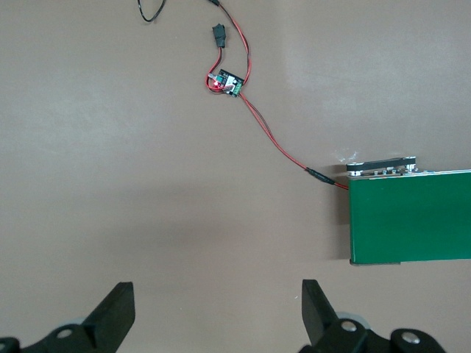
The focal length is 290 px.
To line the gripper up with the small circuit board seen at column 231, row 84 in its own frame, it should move 2mm left and 205mm up.
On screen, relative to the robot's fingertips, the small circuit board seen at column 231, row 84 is higher.
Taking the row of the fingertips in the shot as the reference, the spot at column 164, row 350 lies below it.
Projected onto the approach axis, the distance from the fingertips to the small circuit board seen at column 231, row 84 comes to 375mm.
